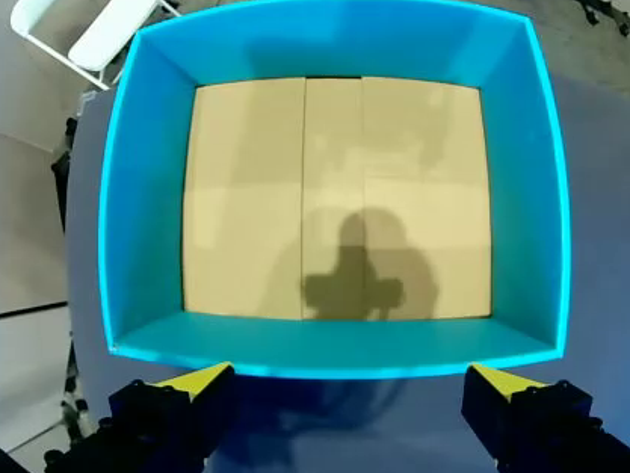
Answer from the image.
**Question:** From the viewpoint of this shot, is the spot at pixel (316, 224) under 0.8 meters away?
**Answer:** yes

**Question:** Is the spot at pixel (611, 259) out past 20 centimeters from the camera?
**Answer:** yes

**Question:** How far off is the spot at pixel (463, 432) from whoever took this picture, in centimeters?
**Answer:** Around 31.6 centimeters.

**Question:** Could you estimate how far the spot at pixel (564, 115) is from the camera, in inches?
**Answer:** 12.4 inches.

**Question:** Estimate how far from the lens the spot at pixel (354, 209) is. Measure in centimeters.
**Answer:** Approximately 33.9 centimeters.

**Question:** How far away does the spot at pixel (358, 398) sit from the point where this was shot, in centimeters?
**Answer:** I'd estimate 33.3 centimeters.

